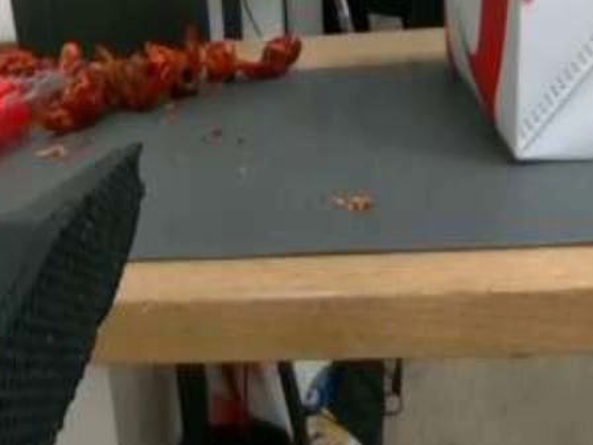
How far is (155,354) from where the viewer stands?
0.266 metres

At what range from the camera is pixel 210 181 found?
378mm

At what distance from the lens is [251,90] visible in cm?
59.0

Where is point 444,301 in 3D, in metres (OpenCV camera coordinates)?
(0.056, 0.022, 0.240)

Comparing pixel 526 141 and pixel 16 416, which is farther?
pixel 526 141

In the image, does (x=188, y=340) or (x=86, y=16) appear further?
(x=86, y=16)

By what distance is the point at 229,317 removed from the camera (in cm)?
25.7

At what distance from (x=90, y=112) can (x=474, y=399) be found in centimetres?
130.7

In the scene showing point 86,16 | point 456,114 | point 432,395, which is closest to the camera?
point 456,114

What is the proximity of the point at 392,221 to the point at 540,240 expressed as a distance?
0.069 metres

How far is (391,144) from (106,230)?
308 millimetres

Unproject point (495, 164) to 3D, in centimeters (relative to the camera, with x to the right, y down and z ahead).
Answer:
(11.2, -2.4, 34.6)

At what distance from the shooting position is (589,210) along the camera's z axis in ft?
0.927

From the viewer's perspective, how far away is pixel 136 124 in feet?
1.702

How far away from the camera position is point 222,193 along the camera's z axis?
0.358 meters

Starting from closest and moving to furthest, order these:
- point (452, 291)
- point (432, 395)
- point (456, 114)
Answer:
point (452, 291) < point (456, 114) < point (432, 395)

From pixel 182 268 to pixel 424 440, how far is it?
1.317 meters

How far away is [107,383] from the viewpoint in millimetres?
1133

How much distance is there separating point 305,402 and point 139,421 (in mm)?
383

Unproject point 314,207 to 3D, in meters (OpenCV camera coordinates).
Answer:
(0.010, -0.006, 0.324)

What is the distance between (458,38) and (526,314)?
0.260 m

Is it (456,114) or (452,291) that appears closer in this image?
(452,291)

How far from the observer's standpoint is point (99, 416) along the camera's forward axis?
115.6cm
